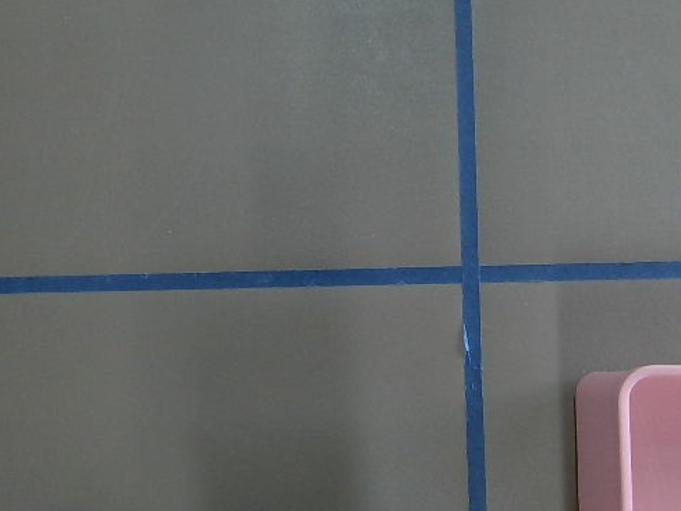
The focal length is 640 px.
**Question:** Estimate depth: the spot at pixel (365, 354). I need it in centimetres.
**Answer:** 37.2 cm

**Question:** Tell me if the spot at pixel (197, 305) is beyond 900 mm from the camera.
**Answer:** Nope

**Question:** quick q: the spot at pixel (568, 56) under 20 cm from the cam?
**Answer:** Nope

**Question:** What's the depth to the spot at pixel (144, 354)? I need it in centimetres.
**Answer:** 38.4 cm

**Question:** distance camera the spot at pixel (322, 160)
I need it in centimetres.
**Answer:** 38.7 cm

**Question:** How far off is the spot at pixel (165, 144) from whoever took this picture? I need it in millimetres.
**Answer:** 396 mm

